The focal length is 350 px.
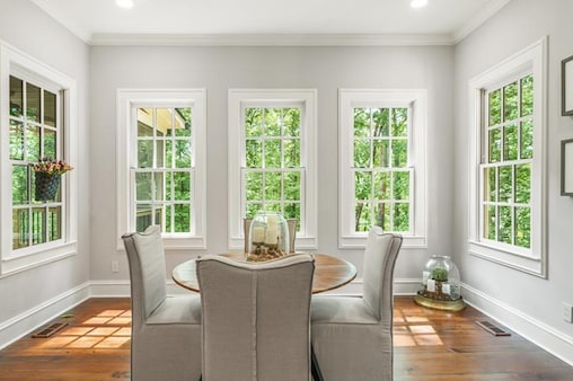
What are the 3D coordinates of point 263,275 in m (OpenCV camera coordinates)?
(-0.09, 0.34, 1.37)

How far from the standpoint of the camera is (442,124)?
12.7ft

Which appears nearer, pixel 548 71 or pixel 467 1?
pixel 548 71

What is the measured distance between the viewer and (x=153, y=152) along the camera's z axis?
3.85 metres

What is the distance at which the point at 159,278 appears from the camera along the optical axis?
6.99 ft

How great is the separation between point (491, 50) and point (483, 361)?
8.78 feet

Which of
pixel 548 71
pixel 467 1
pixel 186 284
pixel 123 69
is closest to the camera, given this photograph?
pixel 186 284

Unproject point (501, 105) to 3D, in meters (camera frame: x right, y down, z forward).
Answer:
(1.99, -0.79, 3.28)

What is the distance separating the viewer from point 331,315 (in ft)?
6.49

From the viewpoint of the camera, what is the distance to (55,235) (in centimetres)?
332

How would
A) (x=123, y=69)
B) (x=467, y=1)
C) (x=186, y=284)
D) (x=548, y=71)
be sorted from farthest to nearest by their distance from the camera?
(x=123, y=69) → (x=467, y=1) → (x=548, y=71) → (x=186, y=284)

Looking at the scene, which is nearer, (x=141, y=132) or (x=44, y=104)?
(x=44, y=104)

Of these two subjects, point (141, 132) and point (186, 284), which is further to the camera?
point (141, 132)

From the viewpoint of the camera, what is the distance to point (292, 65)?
380 centimetres

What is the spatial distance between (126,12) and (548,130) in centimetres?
368

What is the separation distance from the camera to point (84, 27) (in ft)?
11.6

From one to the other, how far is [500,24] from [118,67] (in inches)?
148

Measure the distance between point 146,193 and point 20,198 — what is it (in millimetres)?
1168

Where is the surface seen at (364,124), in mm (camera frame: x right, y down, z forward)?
(871, -734, 3924)

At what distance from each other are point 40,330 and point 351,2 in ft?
12.7

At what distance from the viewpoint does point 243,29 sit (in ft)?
11.8

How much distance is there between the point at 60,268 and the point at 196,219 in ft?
4.41

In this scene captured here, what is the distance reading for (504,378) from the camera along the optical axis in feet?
7.15
